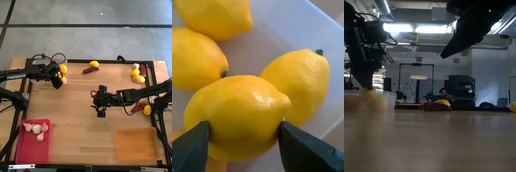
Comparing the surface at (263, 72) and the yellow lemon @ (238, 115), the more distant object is the surface at (263, 72).
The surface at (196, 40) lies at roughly 15.1 cm from the camera.
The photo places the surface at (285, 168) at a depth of 9.7 cm.
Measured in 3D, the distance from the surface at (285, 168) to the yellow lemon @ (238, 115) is 3.4 cm.
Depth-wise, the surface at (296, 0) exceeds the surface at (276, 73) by 5.6 cm.
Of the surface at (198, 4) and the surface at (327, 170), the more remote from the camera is the surface at (198, 4).
